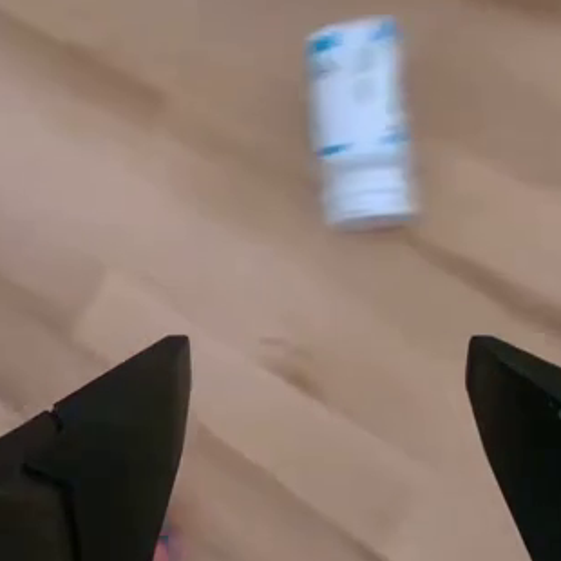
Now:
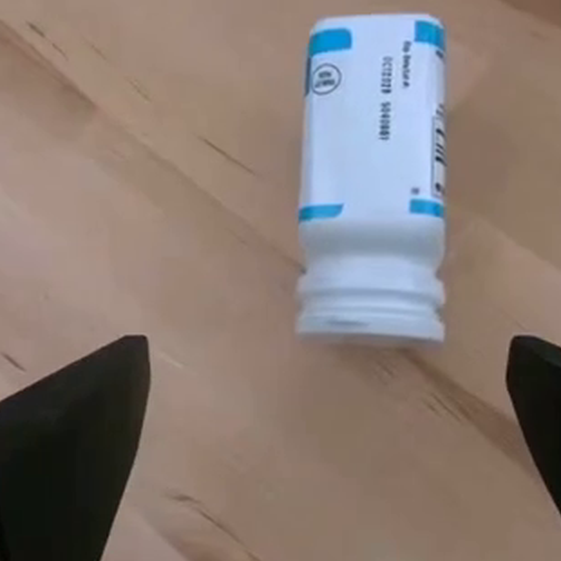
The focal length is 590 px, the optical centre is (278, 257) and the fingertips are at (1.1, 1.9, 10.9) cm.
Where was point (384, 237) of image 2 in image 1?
[373, 158]
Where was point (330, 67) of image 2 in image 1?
[326, 60]
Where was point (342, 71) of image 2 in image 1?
[334, 61]
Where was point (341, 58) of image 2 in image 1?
[332, 53]
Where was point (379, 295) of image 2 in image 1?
[375, 193]
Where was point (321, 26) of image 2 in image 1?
[318, 33]
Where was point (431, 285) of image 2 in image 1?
[405, 181]
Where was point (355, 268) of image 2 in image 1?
[359, 178]
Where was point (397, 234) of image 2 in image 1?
[380, 155]
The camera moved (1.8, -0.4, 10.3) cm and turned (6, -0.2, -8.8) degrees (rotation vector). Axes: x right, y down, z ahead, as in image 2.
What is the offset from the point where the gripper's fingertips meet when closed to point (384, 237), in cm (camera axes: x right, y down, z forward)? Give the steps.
Same point in image 1: (373, 158)
Lens distortion: small
Without the rotation = (373, 158) rotated by (-6, 0.2, 8.8) degrees = (383, 236)
Shift in x = 383 − 384 = -1 px, too small to triangulate
Depth ≈ 13.9 cm
Right of the camera = (x − centre x) × depth / focal length = (384 − 278) × 13.9 / 590 = 2.5 cm
Down from the camera = (y − centre y) × depth / focal length = (237 − 257) × 13.9 / 590 = -0.5 cm
Offset = (right, down, depth) − fingertips = (2.5, -0.5, 13.9) − (1.1, 1.9, 10.9) = (1.4, -2.4, 3.0) cm
If I closed now, would that point be between the fingertips? no
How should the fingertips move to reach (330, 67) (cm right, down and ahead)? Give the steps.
Same point in image 1: (326, 60)
Lens distortion: small
Without the rotation = (326, 60) rotated by (-6, 0.2, 8.8) degrees = (351, 136)
Shift in y = 136 − 67 = 69 px
Pixels from centre = 136 − 257 = -121 px
Depth = (focal length × move down − pixels from centre × move ahead) / shift = (590 × (-0.4) − (-121) × 10.3) / 69 = (-236 − (-1246.3)) / 69 = 1010.3 / 69 = 14.6 cm
Right of the camera = (x − centre x) × depth / focal length = (330 − 278) × 14.6 / 590 = 1.3 cm
Down from the camera = (y − centre y) × depth / focal length = (67 − 257) × 14.6 / 590 = -4.7 cm
Offset = (right, down, depth) − fingertips = (1.3, -4.7, 14.6) − (1.1, 1.9, 10.9) = (0.2, -6.6, 3.7) cm
If I closed now, would that point be between the fingertips? no
